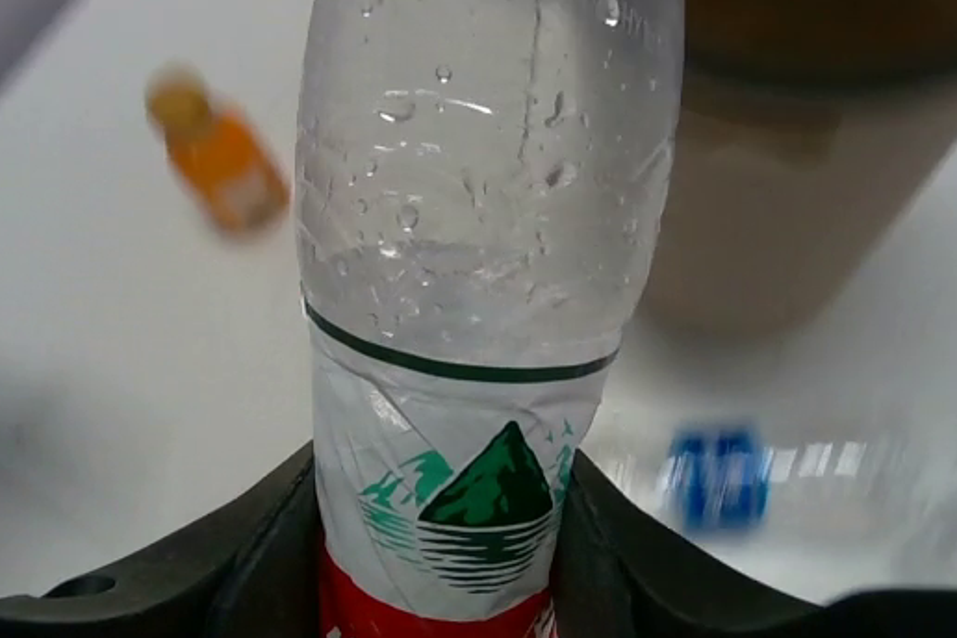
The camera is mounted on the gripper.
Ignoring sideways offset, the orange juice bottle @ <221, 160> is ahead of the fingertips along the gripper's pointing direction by 34 centimeters.
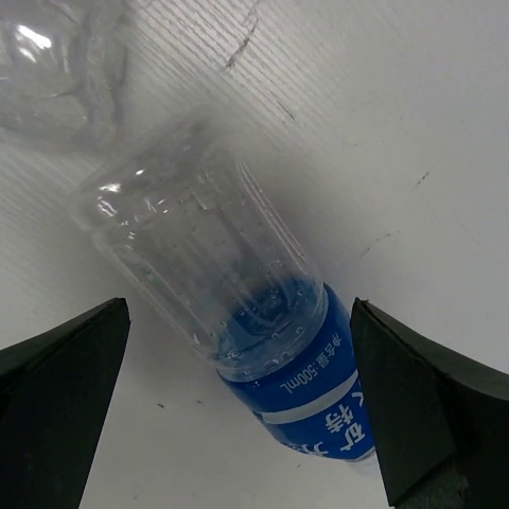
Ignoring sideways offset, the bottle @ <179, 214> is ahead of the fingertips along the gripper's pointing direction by 6 centimeters.
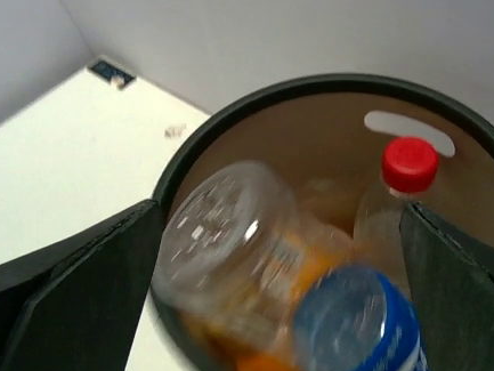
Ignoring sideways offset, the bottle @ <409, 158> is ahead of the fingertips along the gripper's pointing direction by 8 centimeters.
